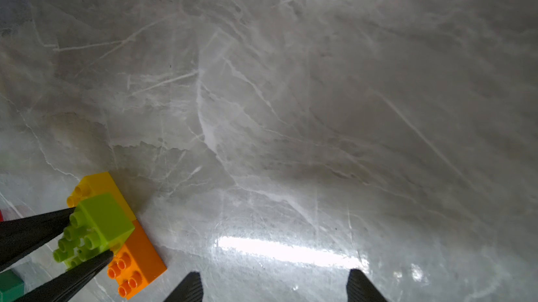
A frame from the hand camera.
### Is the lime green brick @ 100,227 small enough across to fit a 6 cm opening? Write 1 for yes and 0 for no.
1

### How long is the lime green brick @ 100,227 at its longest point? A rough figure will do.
My estimate is 5 cm.

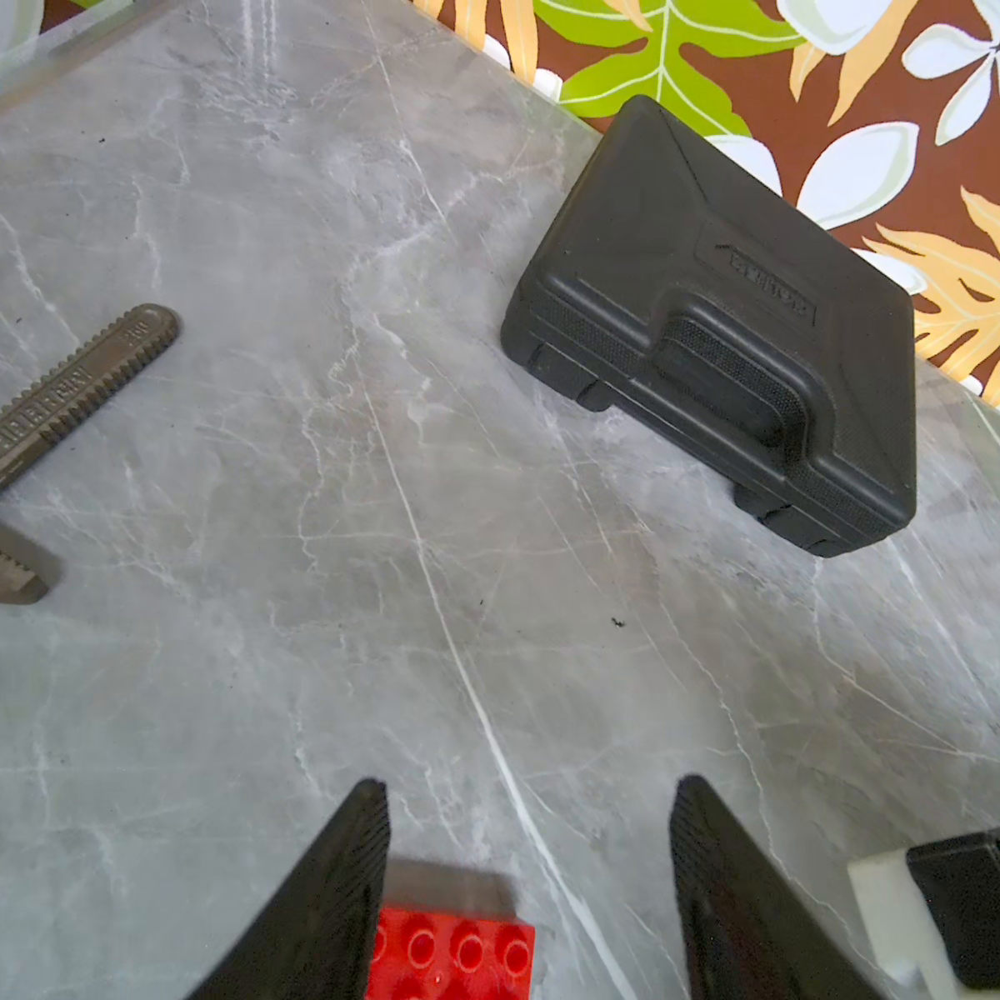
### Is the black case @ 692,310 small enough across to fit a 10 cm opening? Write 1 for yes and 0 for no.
0

